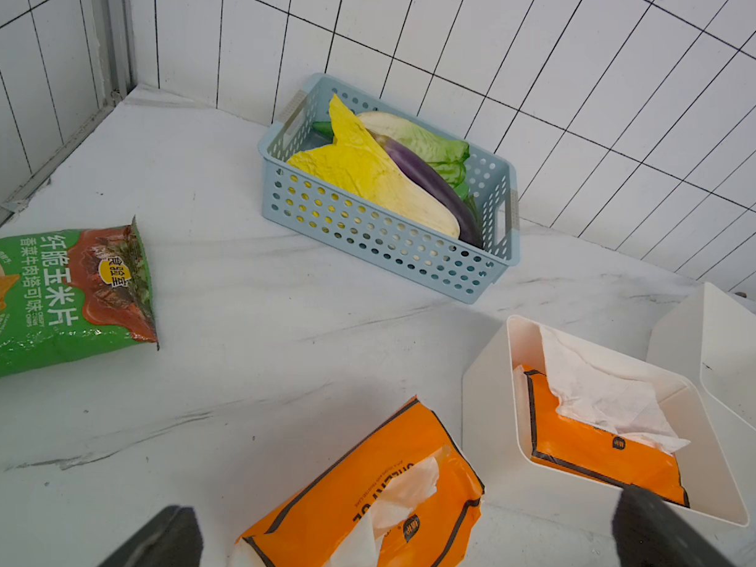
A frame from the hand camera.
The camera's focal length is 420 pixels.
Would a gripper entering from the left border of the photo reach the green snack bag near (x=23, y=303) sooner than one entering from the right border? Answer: yes
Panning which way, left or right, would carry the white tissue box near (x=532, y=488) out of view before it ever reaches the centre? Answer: left
